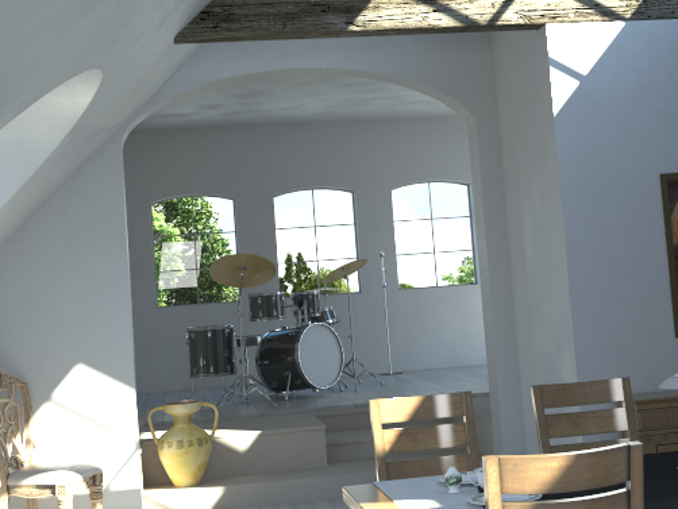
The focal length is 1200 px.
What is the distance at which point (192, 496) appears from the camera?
28.4 feet

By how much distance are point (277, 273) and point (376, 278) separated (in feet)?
3.75

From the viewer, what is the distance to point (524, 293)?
846cm

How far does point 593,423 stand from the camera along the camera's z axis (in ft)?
17.9

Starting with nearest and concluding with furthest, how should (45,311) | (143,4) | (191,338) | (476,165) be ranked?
(143,4), (45,311), (476,165), (191,338)

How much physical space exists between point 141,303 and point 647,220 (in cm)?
726

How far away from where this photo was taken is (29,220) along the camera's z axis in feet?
27.3

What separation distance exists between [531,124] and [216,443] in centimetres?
339

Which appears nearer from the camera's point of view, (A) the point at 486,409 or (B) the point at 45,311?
(B) the point at 45,311

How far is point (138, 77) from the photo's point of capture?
7.36 metres

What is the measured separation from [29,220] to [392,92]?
4.84 metres

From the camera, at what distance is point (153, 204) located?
537 inches

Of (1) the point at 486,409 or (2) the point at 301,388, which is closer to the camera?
(1) the point at 486,409

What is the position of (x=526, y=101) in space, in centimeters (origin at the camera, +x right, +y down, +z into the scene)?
(127, -104, 809)

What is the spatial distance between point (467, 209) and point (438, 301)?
45.4 inches

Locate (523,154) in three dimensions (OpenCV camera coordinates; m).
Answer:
(1.28, -0.69, 8.25)

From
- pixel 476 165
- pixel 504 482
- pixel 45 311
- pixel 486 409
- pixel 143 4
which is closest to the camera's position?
pixel 504 482

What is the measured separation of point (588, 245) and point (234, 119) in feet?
21.1

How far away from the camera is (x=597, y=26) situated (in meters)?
7.60

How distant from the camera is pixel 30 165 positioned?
23.1 feet

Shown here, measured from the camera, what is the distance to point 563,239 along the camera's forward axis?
7535mm

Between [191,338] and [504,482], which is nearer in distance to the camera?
[504,482]

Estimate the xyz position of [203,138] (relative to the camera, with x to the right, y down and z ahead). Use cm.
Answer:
(-155, -133, 1365)
